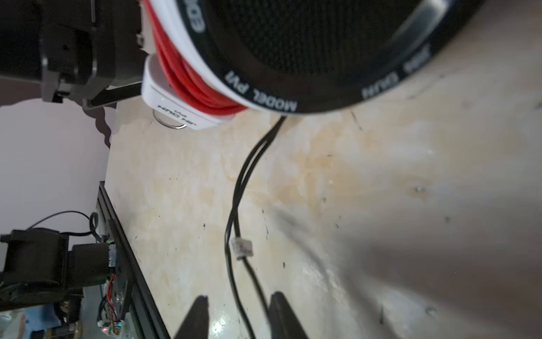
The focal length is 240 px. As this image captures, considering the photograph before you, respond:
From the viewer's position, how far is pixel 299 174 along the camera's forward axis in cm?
13.3

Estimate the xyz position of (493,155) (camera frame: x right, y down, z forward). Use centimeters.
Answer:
(6.8, -0.4, 8.3)

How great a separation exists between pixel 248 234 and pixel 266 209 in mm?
23

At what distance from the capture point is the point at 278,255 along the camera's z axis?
13.8 cm

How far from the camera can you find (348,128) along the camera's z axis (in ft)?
0.382

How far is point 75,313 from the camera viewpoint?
58.7 cm

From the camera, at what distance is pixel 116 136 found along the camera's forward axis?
486 mm

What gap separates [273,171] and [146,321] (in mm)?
250

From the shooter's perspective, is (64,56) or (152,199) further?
(152,199)

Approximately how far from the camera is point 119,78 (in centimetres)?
12.9

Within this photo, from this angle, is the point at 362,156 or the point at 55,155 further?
the point at 55,155

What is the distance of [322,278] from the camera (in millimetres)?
118

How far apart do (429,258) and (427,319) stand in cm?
2.0

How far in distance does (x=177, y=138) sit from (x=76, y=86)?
13.2 centimetres

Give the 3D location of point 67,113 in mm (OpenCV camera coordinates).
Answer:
(-500, -129, 511)

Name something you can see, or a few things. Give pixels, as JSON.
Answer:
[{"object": "red cord", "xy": [183, 81]}, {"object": "earcup", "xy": [312, 26]}]

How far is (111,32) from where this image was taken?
0.399 feet

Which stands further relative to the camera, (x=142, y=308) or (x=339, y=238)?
(x=142, y=308)
